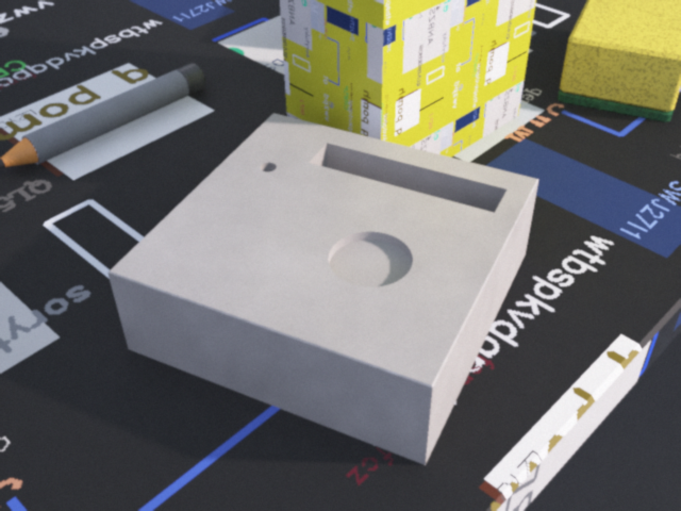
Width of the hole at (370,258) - 1.2 inches
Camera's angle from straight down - 49 degrees
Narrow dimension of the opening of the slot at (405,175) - 0.7 inches
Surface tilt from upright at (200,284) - 90 degrees
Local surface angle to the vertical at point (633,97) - 1 degree
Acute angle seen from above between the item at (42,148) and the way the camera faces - 45 degrees
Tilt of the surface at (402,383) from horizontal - 89 degrees
